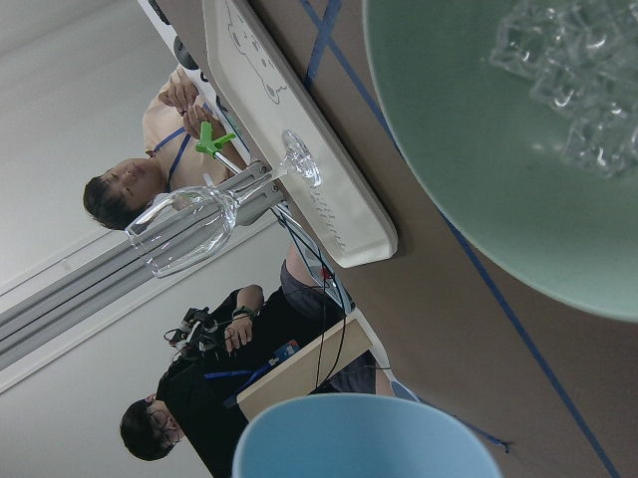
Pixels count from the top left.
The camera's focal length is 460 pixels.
the spot at (549,277) or the spot at (637,76) farther away ... spot at (549,277)
which farther the spot at (621,313) vs the spot at (370,208) ... spot at (370,208)
nearer the camera, the spot at (437,367) or the spot at (168,401) ... spot at (437,367)
camera range to the spot at (81,298) (centimeters) ... 62.0
point-to-point distance the spot at (168,401)–the spot at (637,76) (centimeters) ... 125.4
